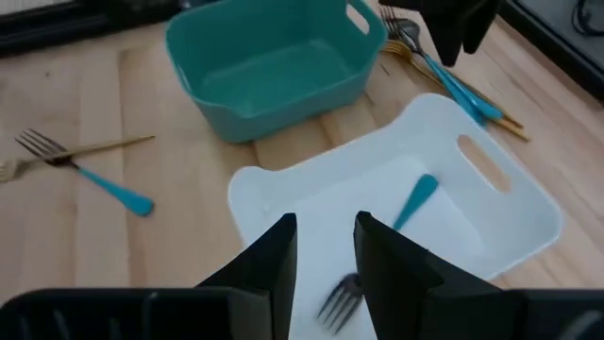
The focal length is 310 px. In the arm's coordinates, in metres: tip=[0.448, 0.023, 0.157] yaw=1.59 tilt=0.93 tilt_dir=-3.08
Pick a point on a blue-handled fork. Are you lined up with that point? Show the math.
Blue-handled fork: at (416, 196)
Spot straight below the gripper: (324, 303)
Error right in the image ≈ 0.090 m
Error up in the image ≈ 0.091 m
Image right, in the arm's axes = (cos(yaw), sin(yaw)) = (cos(1.59), sin(1.59)) = (-0.019, 1.000)
Image up, in the arm's axes = (-sin(yaw), cos(yaw)) = (-1.000, -0.019)
Move = error right × image right + error up × image up = 0.090 × (-0.019, 1.000) + 0.091 × (-1.000, -0.019) = (-0.093, 0.088) m
Target = tip + move = (0.448, 0.023) + (-0.093, 0.088) = (0.355, 0.111) m
Distance to move = √((-0.093)² + 0.088²) = 0.128 m
Lined up (within 0.02 m)? 0.128 ≥ 0.02, so no
